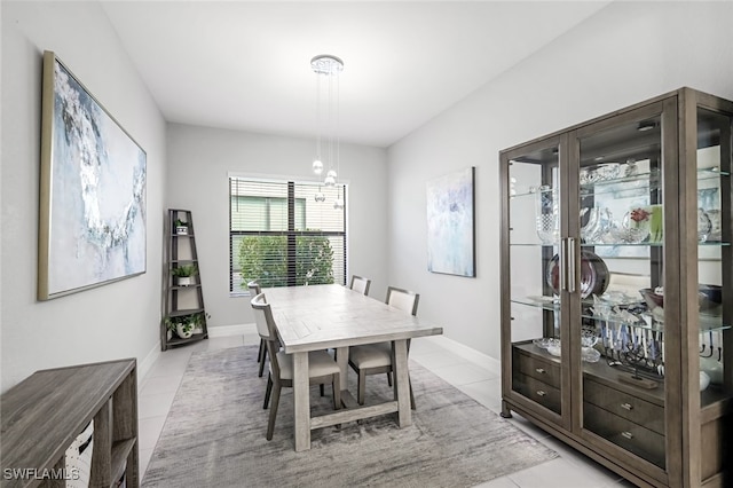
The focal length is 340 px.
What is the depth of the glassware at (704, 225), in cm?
159.9
